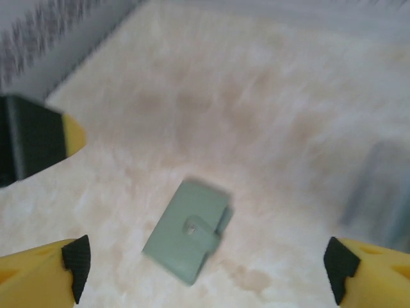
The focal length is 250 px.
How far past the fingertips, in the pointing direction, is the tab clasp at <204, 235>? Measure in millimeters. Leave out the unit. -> 165
